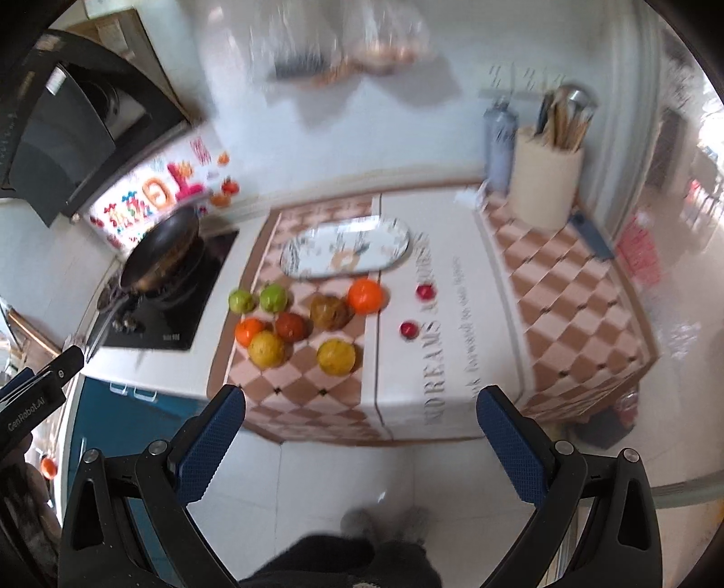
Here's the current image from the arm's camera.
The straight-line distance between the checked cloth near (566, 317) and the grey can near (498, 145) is 39.0 cm.
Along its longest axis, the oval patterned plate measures 28.9 cm.
